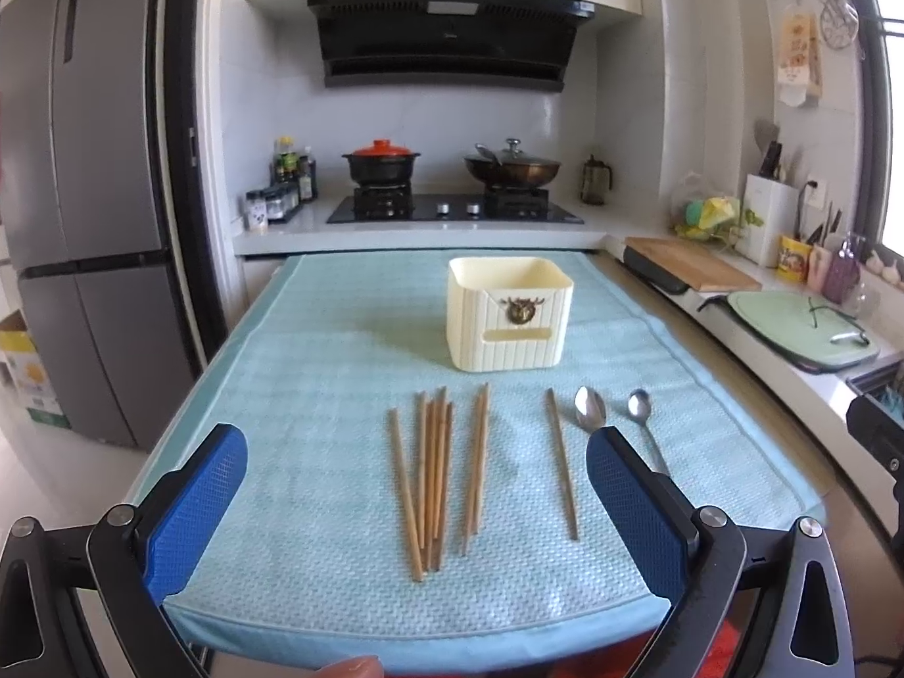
The cream ribbed holder at (507,306) sits 51.3 cm from the camera.
Between the red-lidded pot and the wooden chopstick at (393,413), the one more in the foreground is the wooden chopstick.
The real-world width of the red-lidded pot is close to 20.3 cm.
The cream ribbed holder at (507,306) and the fridge at (87,220) are 119.9 cm apart.
As the crow flies, the wooden chopstick at (393,413) to the red-lidded pot at (382,164) is 90.2 cm.
